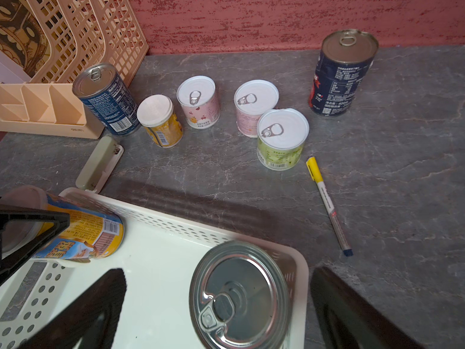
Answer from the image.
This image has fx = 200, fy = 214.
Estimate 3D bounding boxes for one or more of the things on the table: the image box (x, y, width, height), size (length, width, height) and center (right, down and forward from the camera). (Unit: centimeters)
1. green can: [257, 108, 52, 63]; [7.6, 7.2, 6.1]; [7.7, -4.8, 33.6] cm
2. pink can: [177, 76, 43, 53]; [7.5, 7.2, 6.0]; [-6.4, -12.9, 39.5] cm

